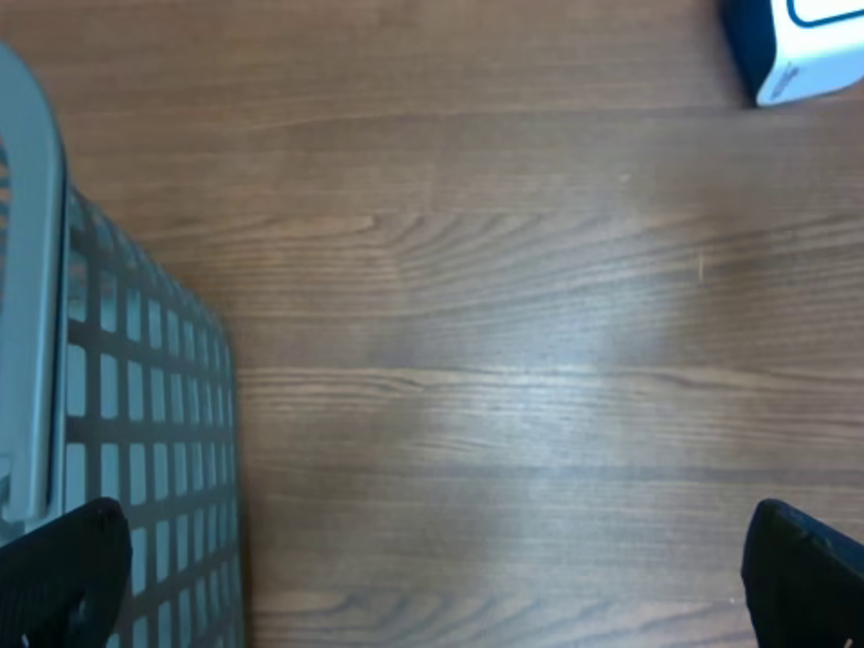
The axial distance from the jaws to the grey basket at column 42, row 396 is 6.8 cm.
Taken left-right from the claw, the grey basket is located 10.9 cm left.
